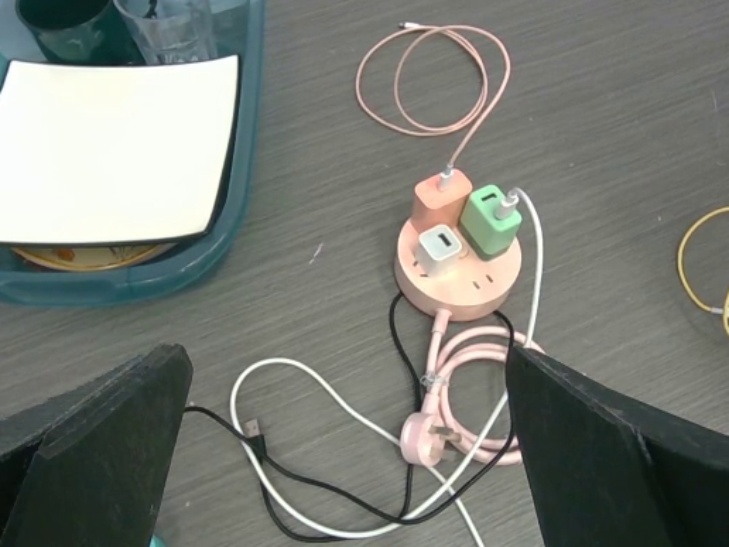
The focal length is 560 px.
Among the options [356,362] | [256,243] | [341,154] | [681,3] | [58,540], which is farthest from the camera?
[681,3]

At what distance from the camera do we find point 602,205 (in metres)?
0.51

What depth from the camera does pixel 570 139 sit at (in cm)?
54.0

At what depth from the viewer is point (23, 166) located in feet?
1.42

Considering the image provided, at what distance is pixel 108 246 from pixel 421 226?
234 mm

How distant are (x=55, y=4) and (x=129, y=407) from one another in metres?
0.56

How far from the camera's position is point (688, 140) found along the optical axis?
1.775 feet

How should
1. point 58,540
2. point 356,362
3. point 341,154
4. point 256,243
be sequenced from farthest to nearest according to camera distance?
point 341,154
point 256,243
point 356,362
point 58,540

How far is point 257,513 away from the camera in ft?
1.26

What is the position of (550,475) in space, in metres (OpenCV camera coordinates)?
(0.040, 0.043, 0.118)

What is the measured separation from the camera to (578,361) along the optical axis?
439 millimetres

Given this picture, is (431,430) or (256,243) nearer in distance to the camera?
(431,430)

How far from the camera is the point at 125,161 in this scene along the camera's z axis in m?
0.43

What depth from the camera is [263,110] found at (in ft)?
1.81

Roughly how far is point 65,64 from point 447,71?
0.37 metres

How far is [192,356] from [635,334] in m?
0.36

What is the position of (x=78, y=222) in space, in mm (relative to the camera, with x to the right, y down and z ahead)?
(-207, -37, 397)

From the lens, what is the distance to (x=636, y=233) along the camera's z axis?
0.49 m

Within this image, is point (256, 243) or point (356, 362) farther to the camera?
point (256, 243)

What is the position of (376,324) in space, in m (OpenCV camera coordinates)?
(0.010, 0.042, 0.452)

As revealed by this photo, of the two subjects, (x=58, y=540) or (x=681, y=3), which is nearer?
(x=58, y=540)

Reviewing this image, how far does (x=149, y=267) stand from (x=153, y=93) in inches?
7.31

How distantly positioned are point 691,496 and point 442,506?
31.9 cm
